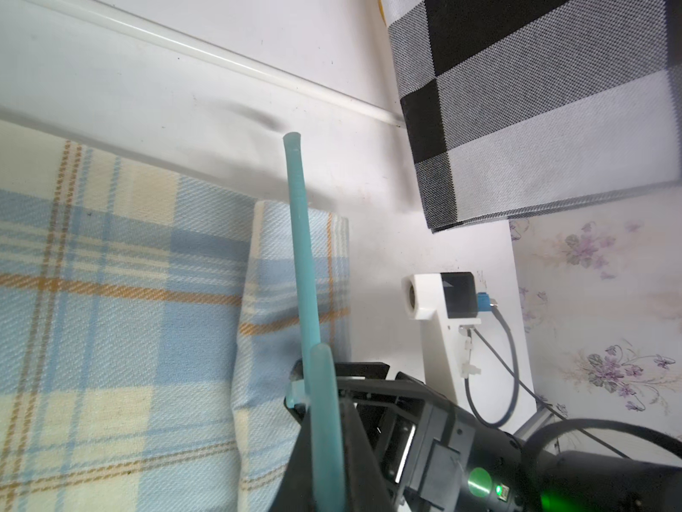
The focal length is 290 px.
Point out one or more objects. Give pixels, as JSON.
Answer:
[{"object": "hanger", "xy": [300, 248]}]

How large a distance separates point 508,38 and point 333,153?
18.7cm

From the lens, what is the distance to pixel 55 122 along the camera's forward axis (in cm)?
17.7

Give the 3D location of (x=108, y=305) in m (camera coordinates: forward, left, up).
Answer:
(0.175, 0.146, -0.029)

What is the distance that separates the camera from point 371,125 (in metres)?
0.375

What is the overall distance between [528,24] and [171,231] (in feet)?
1.071

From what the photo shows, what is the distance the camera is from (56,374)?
160 millimetres

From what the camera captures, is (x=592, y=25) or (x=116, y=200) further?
(x=592, y=25)

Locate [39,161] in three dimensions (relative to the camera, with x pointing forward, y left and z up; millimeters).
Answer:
(169, 185, 54)

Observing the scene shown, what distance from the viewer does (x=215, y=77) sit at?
9.78 inches

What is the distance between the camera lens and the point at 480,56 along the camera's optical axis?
0.903ft

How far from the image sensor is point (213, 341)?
8.25 inches

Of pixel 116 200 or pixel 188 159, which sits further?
pixel 188 159

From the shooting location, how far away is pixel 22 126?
16.7cm

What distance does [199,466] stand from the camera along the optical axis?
202mm

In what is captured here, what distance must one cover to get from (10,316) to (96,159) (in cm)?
9.9

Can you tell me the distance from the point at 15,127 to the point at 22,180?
31 mm

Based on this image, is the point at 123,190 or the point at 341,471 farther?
the point at 123,190
